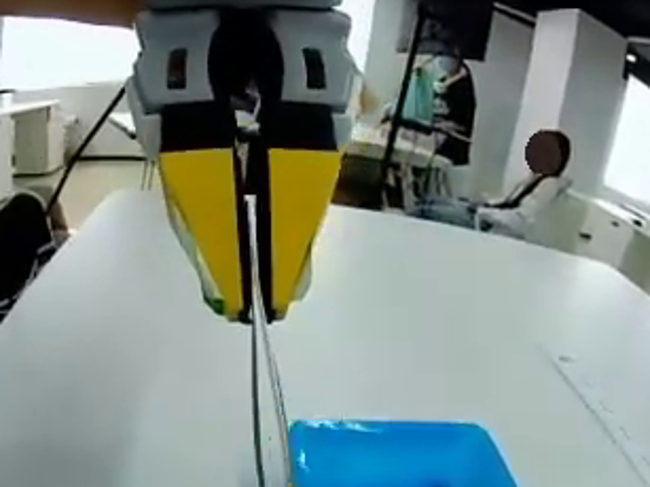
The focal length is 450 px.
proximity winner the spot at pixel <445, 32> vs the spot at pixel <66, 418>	spot at pixel <66, 418>
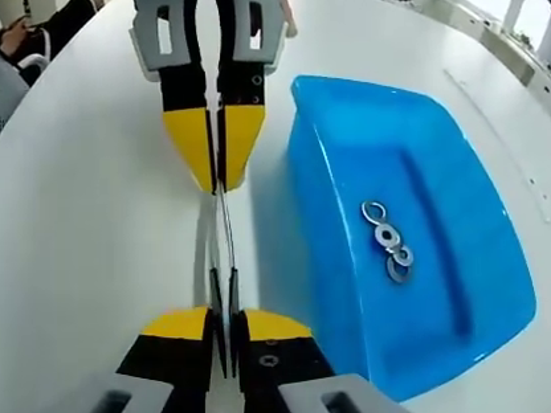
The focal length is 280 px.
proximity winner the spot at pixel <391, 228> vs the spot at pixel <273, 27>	spot at pixel <273, 27>
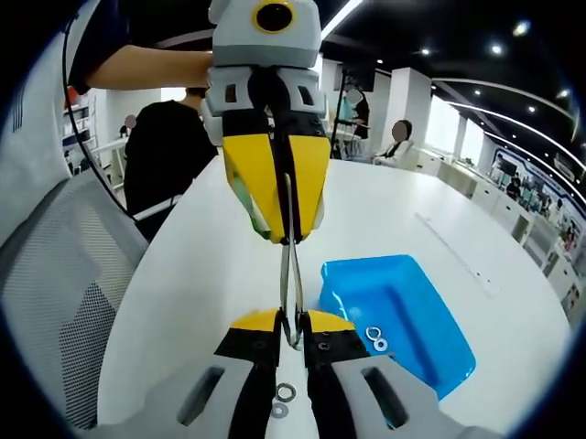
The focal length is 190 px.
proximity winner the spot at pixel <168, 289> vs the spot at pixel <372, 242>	spot at pixel <168, 289>
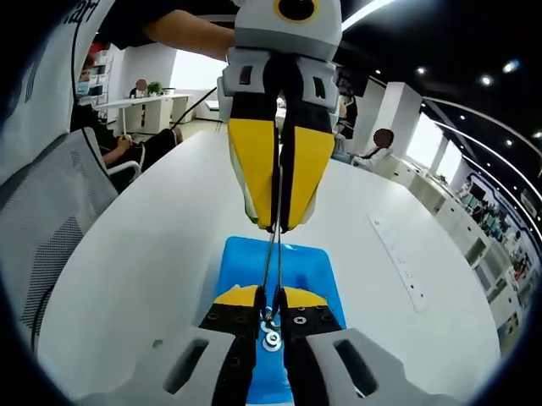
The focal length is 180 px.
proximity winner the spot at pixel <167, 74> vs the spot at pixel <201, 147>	spot at pixel <201, 147>
